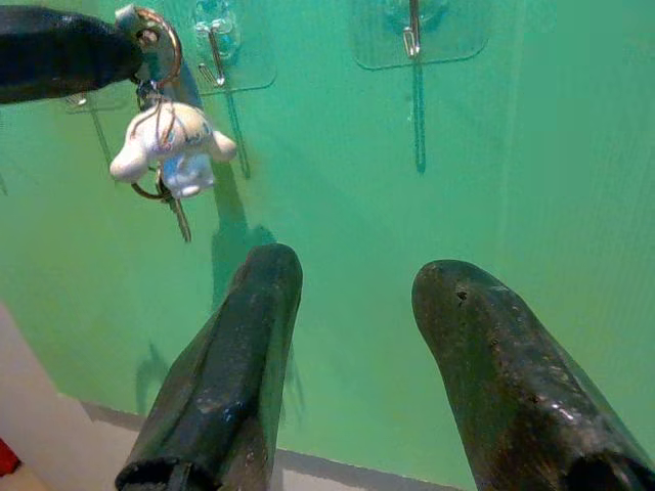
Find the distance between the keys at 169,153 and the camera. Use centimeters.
Approximately 16.1 centimeters.
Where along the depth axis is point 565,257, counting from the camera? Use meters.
Its depth is about 0.184 meters.
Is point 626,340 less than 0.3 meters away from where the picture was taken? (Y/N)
Y
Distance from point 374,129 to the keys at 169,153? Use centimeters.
My estimate is 8.5 centimeters.
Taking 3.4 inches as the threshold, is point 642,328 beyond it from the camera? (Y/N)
Y
